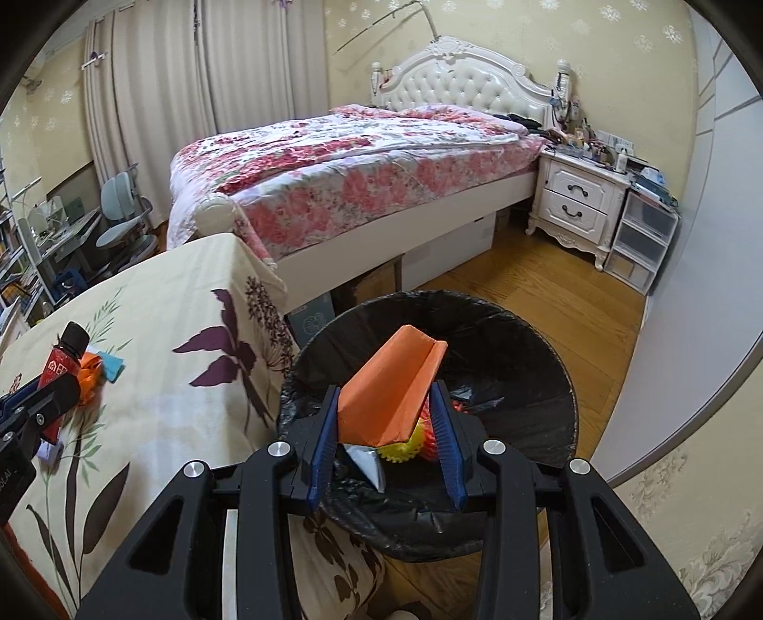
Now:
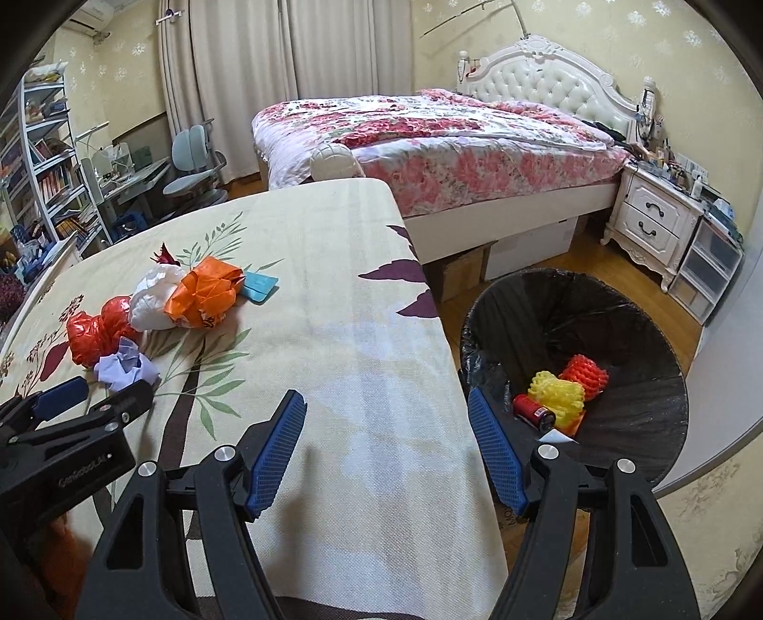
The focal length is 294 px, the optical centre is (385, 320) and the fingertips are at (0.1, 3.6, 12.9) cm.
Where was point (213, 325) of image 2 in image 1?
[84, 404]
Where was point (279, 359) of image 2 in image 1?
[118, 428]
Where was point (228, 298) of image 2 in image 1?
[89, 383]
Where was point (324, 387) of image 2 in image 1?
[138, 450]
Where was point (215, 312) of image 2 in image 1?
[83, 394]
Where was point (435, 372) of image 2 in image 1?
[205, 436]
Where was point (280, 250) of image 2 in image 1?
[134, 328]
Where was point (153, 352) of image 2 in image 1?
[61, 424]
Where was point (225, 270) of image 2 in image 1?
[86, 359]
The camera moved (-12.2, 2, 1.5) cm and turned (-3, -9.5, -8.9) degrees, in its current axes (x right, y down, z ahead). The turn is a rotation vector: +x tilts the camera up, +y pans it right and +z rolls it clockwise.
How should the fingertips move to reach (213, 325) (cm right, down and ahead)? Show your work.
Same point in image 1: (84, 404)
Lens distortion: too large to triangulate
Estimated depth ≈ 16.2 cm
Right of the camera ≈ -10.8 cm
Down from the camera ≈ 0.3 cm
From the fingertips = (right, down, depth) − fingertips = (-10.8, 0.3, 16.2) − (0.1, 3.6, 12.9) = (-10.9, -3.3, 3.3) cm
Between the fingers? no
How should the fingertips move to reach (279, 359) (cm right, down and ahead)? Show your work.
Same point in image 1: (118, 428)
Lens distortion: too large to triangulate
Estimated depth ≈ 15.7 cm
Right of the camera ≈ -6.0 cm
Down from the camera ≈ 2.2 cm
From the fingertips = (right, down, depth) − fingertips = (-6.0, 2.2, 15.7) − (0.1, 3.6, 12.9) = (-6.1, -1.4, 2.8) cm
Between the fingers? no
